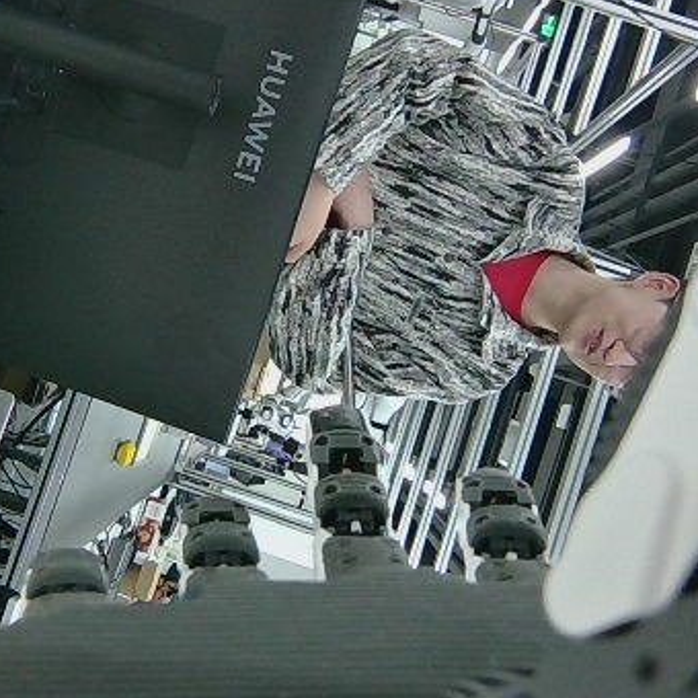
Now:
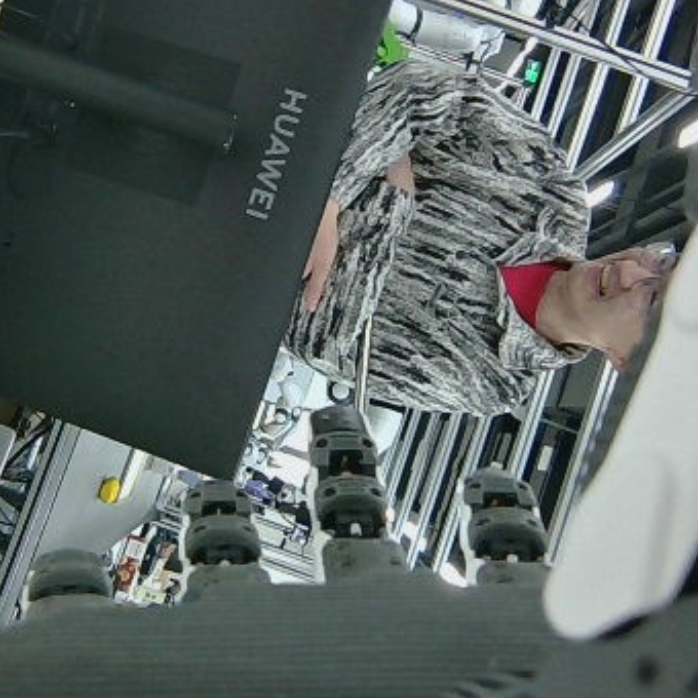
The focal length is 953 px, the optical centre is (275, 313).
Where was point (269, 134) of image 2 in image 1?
[256, 96]
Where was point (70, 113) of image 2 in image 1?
[59, 80]
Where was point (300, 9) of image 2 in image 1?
out of view
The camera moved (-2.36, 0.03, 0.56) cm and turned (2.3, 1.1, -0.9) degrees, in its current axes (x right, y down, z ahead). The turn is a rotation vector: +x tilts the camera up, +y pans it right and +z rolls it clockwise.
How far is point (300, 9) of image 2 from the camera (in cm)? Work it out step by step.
Match in image 1: out of view, so can't triangulate
Depth ≈ 76.7 cm
